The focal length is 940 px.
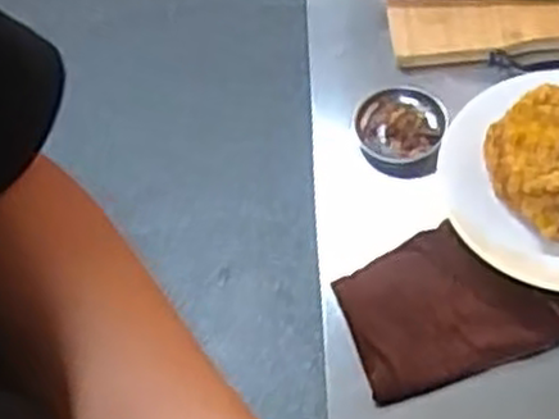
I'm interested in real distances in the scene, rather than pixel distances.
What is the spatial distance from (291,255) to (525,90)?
98.7 centimetres

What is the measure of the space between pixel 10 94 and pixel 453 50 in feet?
2.12

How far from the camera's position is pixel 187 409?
16.57 inches

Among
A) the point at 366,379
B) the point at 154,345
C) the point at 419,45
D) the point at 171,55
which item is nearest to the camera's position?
the point at 154,345

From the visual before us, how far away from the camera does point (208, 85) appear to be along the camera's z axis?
6.960 ft

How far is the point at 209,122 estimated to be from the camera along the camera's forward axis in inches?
82.44

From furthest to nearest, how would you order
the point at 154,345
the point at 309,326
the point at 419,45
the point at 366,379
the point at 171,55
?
1. the point at 171,55
2. the point at 309,326
3. the point at 419,45
4. the point at 366,379
5. the point at 154,345

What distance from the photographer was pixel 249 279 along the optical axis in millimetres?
1822

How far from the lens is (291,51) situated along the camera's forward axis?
1975 millimetres

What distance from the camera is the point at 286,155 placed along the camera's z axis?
6.229 ft

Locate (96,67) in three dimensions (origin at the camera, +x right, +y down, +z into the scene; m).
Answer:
(-0.432, -0.340, 2.279)

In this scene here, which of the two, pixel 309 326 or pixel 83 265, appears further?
pixel 309 326

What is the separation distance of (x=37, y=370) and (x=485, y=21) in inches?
28.29

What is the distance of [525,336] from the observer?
798 mm

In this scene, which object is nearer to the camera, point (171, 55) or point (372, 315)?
point (372, 315)

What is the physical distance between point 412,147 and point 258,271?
93.7cm

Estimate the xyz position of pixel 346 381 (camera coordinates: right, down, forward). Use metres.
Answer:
(0.059, 0.151, 0.824)

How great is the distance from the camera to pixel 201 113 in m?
2.11

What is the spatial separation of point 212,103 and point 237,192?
264 millimetres

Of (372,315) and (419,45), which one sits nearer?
(372,315)

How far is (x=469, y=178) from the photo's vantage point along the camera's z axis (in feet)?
2.86

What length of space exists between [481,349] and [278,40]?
51.87 inches

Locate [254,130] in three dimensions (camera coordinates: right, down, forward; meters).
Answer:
(-0.052, -0.169, 2.000)
